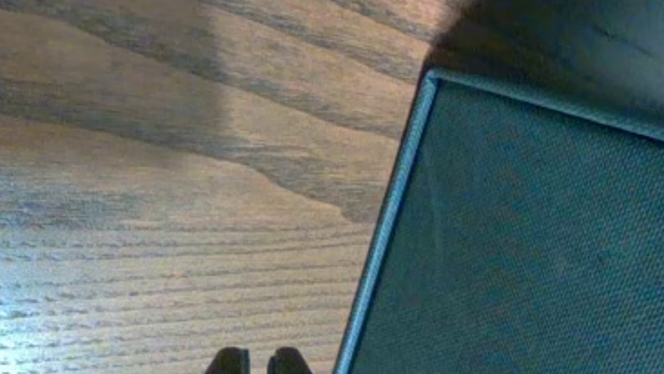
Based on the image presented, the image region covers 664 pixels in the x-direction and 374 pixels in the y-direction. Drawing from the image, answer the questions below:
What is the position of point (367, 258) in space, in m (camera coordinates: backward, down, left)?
(-0.162, 0.019, -0.009)

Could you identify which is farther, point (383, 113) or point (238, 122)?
point (383, 113)

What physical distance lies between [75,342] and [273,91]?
0.066 m

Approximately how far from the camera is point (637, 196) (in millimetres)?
114

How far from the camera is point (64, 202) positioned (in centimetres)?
10.3

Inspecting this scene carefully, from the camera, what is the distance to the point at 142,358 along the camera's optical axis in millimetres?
128

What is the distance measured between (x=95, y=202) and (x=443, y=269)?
0.083 metres

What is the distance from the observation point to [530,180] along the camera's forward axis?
13.0cm

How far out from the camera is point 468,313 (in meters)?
0.141

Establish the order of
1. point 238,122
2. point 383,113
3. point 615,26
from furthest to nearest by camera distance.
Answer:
1. point 615,26
2. point 383,113
3. point 238,122

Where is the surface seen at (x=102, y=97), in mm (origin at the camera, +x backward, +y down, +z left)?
(-100, -16, 41)

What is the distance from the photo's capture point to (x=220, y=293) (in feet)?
0.443

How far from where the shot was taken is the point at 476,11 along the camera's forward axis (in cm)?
15.3

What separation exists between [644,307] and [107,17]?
4.24 inches

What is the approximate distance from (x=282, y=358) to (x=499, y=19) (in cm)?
11.2

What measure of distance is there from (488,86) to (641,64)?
0.340ft

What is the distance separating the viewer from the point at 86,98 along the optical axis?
9.9cm

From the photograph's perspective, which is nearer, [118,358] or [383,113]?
[118,358]

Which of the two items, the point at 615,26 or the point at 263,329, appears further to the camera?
the point at 615,26

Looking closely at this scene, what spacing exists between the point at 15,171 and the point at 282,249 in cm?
6.5

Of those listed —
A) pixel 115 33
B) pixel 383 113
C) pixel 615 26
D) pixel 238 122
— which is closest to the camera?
pixel 115 33

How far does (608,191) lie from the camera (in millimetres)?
117

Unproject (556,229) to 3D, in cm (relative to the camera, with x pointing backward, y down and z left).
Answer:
(-12.6, 0.8, -4.4)
